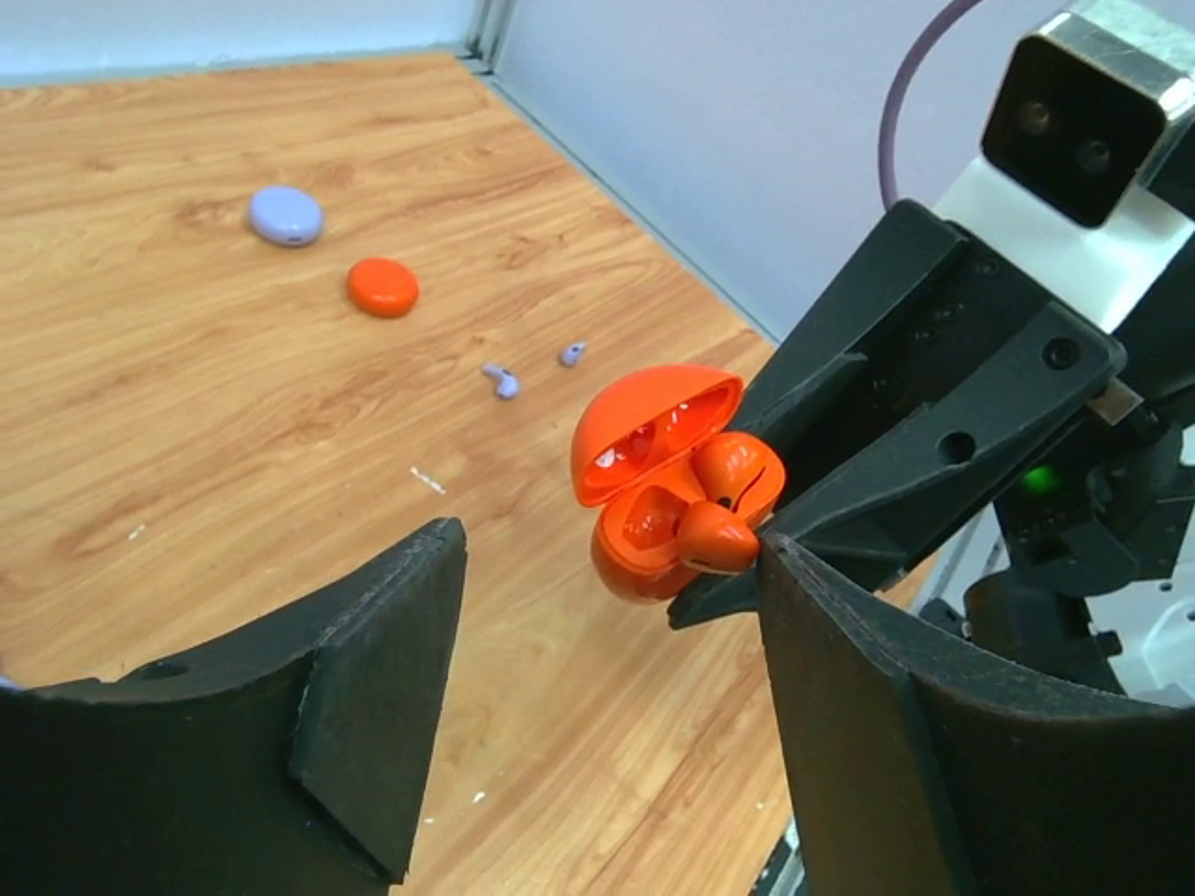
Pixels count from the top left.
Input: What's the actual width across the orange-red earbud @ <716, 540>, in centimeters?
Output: 1.7 cm
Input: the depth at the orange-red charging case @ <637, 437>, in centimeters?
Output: 15.6 cm
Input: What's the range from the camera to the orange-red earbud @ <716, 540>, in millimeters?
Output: 145 mm
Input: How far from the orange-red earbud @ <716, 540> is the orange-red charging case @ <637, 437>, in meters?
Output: 0.028 m
